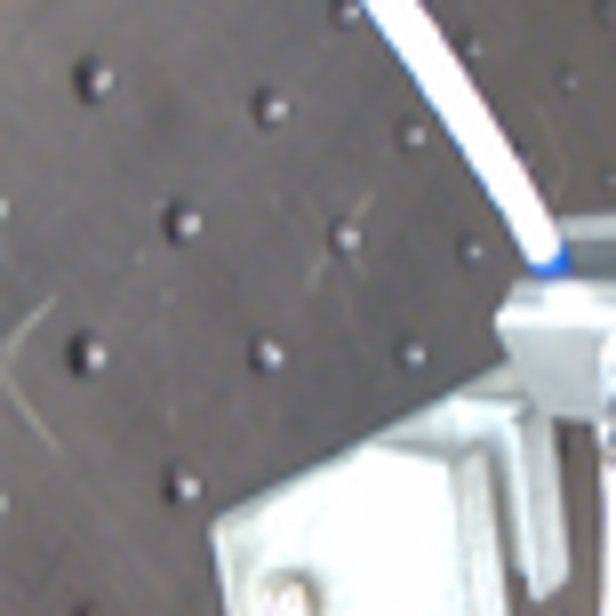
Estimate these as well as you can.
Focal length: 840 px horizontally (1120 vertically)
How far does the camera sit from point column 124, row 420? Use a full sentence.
Measured from the camera, point column 124, row 420 is 5.6 inches away.
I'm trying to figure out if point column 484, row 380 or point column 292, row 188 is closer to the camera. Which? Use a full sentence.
Of point column 484, row 380 and point column 292, row 188, nearest the camera position is point column 292, row 188.
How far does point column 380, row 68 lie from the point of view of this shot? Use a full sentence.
From the lens, point column 380, row 68 is about 6.8 inches away.
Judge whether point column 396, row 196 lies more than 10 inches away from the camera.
No.
